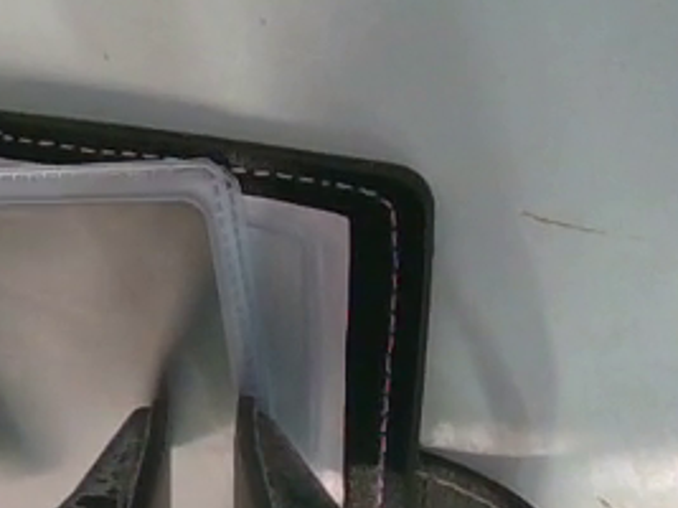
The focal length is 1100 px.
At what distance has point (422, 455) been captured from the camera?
0.146 metres

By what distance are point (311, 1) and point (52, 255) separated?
0.159 ft

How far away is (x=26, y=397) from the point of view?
15.6 centimetres

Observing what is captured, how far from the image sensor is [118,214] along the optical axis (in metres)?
0.136

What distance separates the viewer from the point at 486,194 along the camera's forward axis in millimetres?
126

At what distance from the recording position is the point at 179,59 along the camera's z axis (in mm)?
132

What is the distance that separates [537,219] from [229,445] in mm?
54

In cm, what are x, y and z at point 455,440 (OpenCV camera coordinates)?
(1.5, 2.4, 14.4)

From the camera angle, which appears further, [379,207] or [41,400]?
[41,400]

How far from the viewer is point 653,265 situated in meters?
0.122

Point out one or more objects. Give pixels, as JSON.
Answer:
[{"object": "clear sleeve", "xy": [54, 298]}]

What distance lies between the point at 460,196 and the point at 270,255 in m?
0.024

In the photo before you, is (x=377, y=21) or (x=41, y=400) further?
(x=41, y=400)

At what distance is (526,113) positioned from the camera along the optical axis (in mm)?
119

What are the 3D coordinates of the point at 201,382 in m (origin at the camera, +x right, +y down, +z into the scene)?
(-0.019, 0.017, 0.146)

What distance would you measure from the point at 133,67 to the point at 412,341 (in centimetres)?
4.8

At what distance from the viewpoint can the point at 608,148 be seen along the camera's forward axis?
0.386 ft
